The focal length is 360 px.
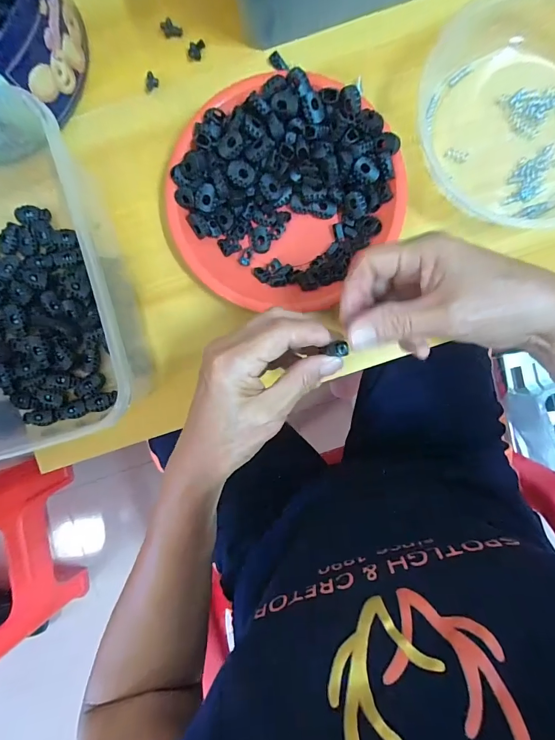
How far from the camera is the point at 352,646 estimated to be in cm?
18.6

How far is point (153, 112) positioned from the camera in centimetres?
32.8

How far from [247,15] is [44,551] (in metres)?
0.95

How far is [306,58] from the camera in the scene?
32.0 centimetres

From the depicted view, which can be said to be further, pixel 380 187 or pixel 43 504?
pixel 43 504

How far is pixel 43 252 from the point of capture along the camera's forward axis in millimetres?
327

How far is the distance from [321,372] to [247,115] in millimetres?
217

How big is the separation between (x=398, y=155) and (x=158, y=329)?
0.25 meters

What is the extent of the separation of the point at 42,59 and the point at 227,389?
30.7 cm

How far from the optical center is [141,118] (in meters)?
0.33

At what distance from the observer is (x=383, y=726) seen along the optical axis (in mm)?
155

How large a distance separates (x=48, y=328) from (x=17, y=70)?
19.5 centimetres

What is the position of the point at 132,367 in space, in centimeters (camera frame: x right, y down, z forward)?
(-13.2, -0.2, 33.0)

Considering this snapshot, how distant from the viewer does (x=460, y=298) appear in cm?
20.9

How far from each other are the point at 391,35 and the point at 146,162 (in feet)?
0.76

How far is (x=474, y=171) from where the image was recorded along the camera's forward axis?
0.33 meters

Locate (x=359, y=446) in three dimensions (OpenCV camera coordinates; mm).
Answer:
(115, 107, 513)

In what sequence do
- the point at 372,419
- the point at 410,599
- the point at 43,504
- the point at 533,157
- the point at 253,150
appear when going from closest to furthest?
the point at 410,599
the point at 253,150
the point at 533,157
the point at 372,419
the point at 43,504

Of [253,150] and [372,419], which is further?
[372,419]

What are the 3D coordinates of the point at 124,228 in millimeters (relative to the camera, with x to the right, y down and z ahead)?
(-135, -124, 320)

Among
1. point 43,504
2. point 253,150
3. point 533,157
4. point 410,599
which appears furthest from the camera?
point 43,504

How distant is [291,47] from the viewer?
31.7cm

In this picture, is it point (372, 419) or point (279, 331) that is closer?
point (279, 331)
